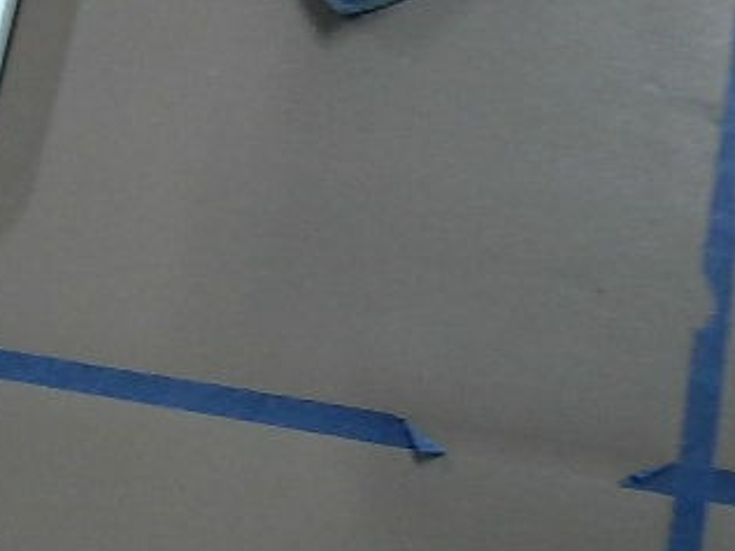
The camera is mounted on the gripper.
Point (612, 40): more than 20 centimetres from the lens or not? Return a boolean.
true
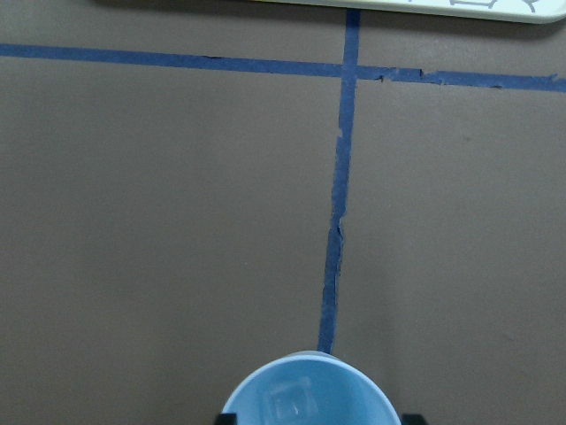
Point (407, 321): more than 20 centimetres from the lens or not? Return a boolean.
true
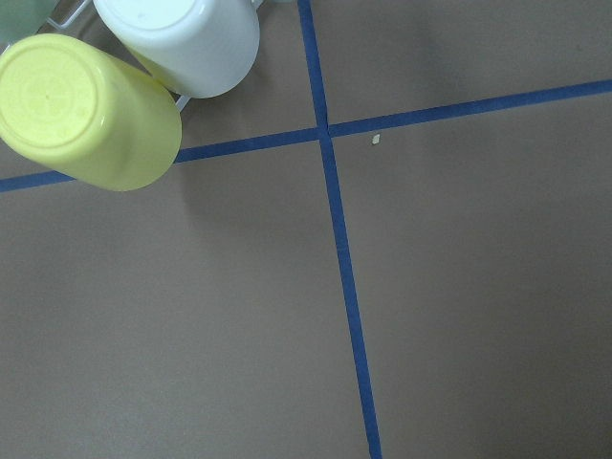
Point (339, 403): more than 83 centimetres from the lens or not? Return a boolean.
false
